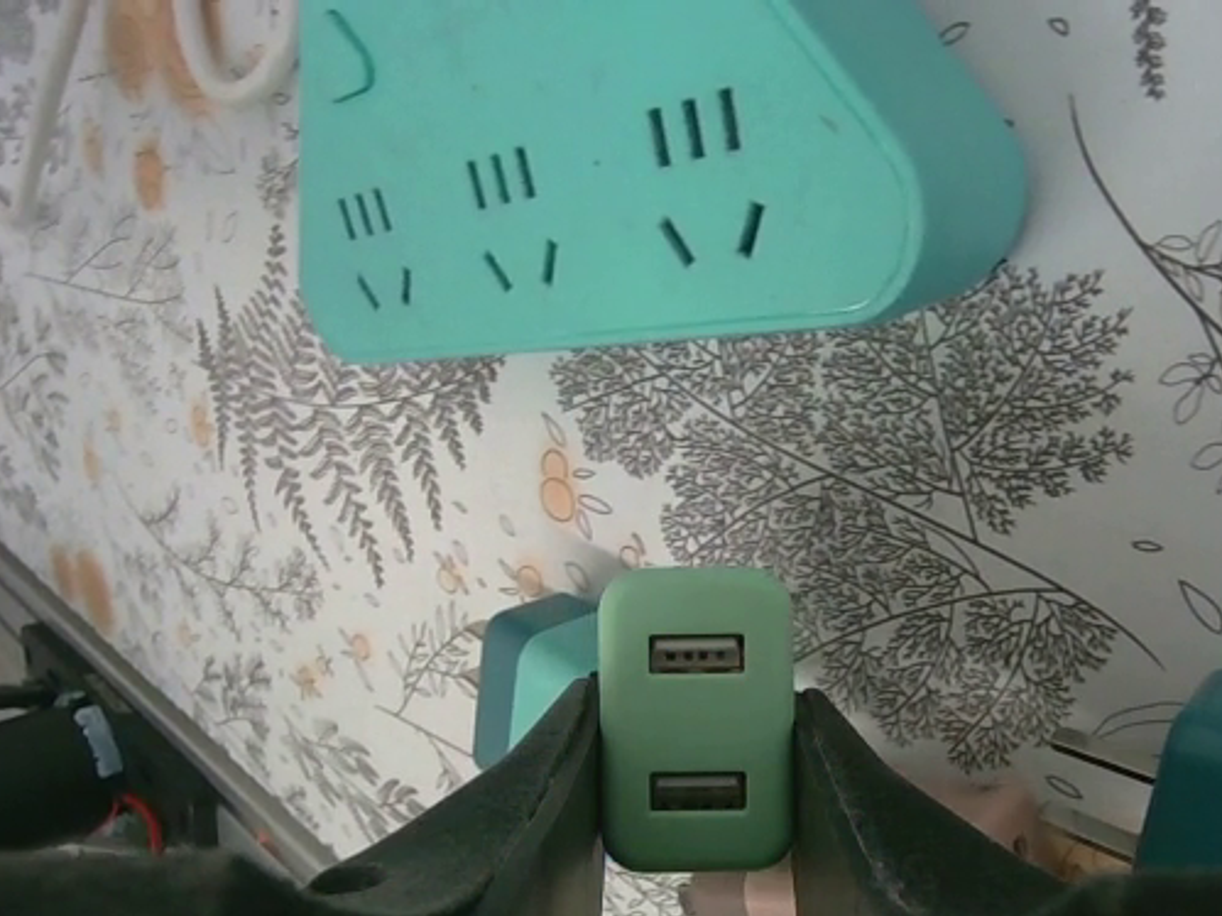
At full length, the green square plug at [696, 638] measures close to 3.9 cm.
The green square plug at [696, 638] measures 2.5 cm across.
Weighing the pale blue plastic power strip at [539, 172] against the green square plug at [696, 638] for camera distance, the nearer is the green square plug.
